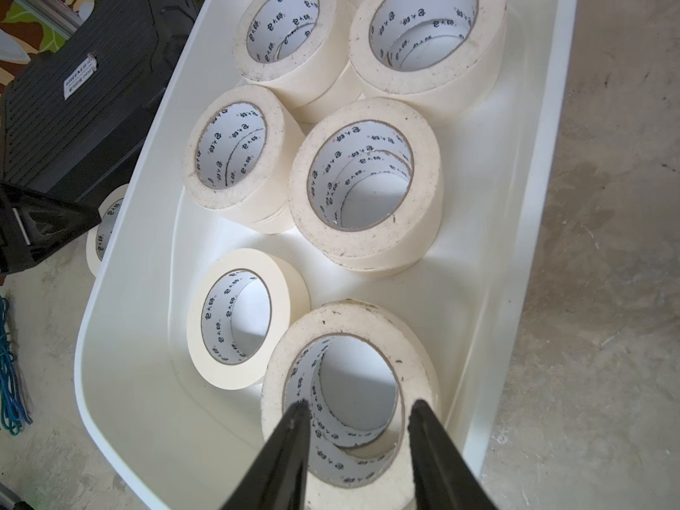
How far is the spot at <56, 414> beyond the spot at <415, 181> as seen from the camera?
[1] 9.7 cm
[2] 4.4 cm
[3] 46.1 cm
[4] 21.1 cm
[4] 21.1 cm

Is it the case that the spot at <47, 143> is closer to the camera than the spot at <398, 107>?
[1] Yes
[2] No
[2] No

Find the depth of the spot at <614, 441>.
[1] 10.0 cm
[2] 30.7 cm
[3] 17.6 cm
[3] 17.6 cm

How far from the camera would you say the spot at <387, 96> is?
[1] 21.4 cm
[2] 10.5 cm
[1] 21.4 cm

How much distance separates the camera from the spot at <400, 253>?
[1] 10.0 cm
[2] 39.9 cm
[3] 19.9 cm
[4] 79.7 cm
[3] 19.9 cm

I want to know how far the spot at <387, 96> is from the spot at <47, 143>.
[1] 16.1 cm
[2] 46.9 cm
[3] 80.0 cm
[4] 27.5 cm
[2] 46.9 cm

